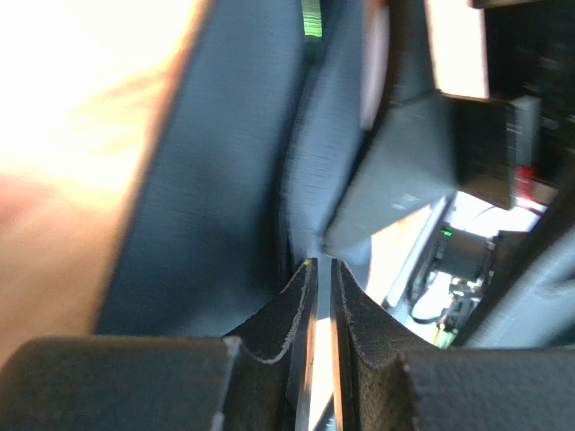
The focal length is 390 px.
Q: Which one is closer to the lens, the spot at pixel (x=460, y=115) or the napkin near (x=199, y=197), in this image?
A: napkin near (x=199, y=197)
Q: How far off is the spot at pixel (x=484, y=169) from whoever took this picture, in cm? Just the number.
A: 16
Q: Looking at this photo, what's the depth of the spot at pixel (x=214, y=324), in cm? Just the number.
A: 13
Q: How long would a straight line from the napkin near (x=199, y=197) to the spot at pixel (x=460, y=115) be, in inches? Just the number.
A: 5
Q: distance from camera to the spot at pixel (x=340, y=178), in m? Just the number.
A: 0.16
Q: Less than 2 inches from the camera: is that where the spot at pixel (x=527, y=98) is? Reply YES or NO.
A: NO
